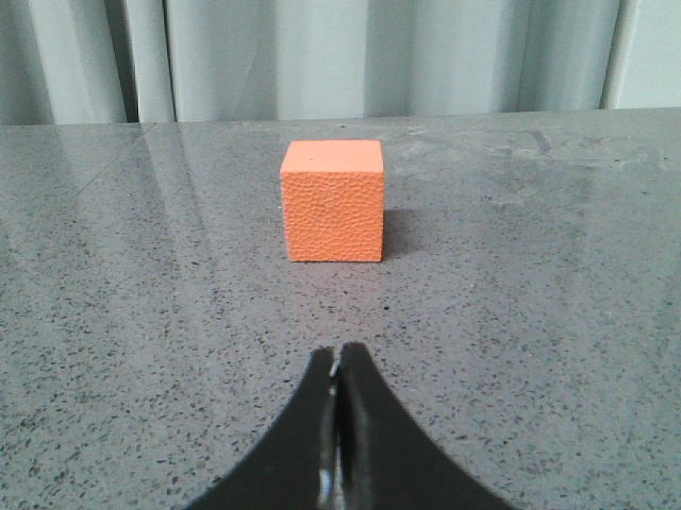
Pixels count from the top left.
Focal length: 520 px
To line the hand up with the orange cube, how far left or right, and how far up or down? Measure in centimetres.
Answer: Adjust 0.7 centimetres to the left and 0.1 centimetres up.
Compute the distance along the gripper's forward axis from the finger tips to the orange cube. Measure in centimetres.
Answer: Roughly 19.5 centimetres ahead of the tips.
